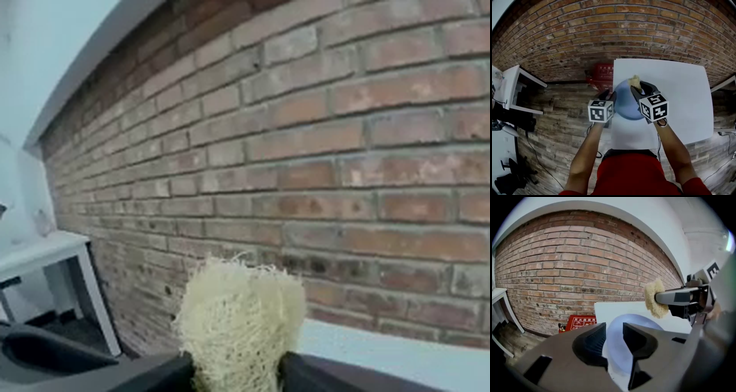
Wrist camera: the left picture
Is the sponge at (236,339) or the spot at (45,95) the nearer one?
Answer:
Measured from the camera, the closer of the sponge at (236,339) and the spot at (45,95) is the sponge at (236,339).
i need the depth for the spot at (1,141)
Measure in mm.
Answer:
The camera sees the spot at (1,141) at a depth of 1559 mm.
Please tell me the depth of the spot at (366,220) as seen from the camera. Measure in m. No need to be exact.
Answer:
Relative to the camera, the spot at (366,220) sits at a depth of 0.43 m.
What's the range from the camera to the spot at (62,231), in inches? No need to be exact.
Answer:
The estimated depth of the spot at (62,231) from the camera is 65 in.
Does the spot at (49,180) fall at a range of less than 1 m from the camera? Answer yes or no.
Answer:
no
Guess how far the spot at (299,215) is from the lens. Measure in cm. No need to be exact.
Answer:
Looking through the camera, the spot at (299,215) is about 51 cm away.
